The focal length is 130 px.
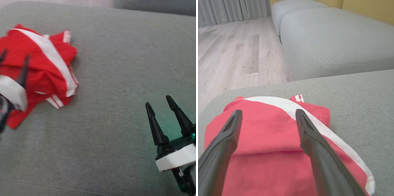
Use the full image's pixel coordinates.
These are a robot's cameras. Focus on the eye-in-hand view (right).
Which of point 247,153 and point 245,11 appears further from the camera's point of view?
point 245,11

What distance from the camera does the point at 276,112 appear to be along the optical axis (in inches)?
6.95

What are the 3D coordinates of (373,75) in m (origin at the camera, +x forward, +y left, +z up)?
(0.402, -0.205, 0.060)

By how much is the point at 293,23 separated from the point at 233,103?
964 mm

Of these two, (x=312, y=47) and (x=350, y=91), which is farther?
(x=312, y=47)

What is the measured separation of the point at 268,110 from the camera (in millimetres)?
178

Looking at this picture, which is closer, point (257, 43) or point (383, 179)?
point (383, 179)

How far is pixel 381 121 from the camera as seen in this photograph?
0.264 metres

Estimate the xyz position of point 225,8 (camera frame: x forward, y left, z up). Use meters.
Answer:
(2.778, 1.562, 2.038)

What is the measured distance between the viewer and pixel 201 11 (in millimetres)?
2655

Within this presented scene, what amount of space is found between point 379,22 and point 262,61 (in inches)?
36.92

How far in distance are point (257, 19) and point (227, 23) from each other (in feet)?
2.315

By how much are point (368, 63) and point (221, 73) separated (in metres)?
1.150

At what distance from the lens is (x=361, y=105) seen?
29.7 centimetres

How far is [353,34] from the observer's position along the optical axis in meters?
0.676

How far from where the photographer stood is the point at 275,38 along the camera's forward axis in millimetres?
1853

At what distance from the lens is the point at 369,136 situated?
0.785 ft
